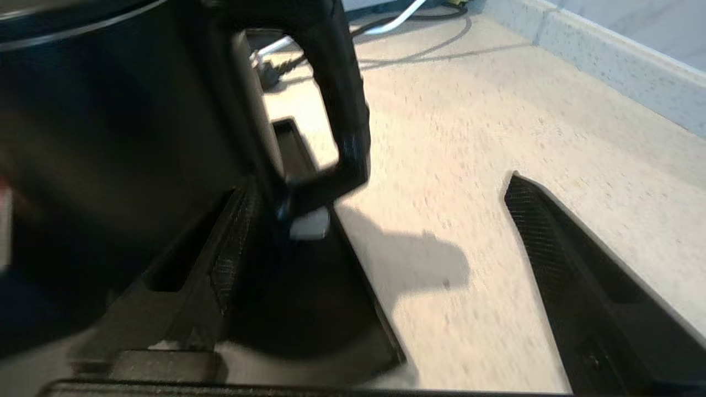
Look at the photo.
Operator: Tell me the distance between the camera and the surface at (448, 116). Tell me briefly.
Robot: About 386 mm from the camera.
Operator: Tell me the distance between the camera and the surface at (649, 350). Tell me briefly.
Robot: About 64 mm from the camera.
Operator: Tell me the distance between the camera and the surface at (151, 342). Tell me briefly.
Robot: About 62 mm from the camera.
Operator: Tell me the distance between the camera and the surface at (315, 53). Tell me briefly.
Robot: About 152 mm from the camera.
